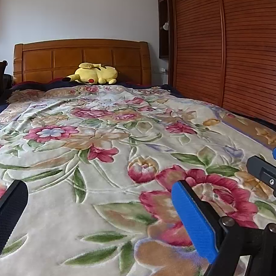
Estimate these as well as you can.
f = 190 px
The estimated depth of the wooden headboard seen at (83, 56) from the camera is 165.9 cm.
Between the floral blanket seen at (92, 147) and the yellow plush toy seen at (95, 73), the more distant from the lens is the yellow plush toy.
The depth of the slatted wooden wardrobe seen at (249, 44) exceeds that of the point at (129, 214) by 51.3 cm.
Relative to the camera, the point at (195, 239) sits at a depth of 8.3 cm.
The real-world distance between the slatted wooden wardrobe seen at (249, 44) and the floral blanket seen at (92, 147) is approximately 101.6 cm.
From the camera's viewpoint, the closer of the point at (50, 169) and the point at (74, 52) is the point at (50, 169).
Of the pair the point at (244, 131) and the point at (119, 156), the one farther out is the point at (244, 131).
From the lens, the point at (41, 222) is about 27.1 cm away.
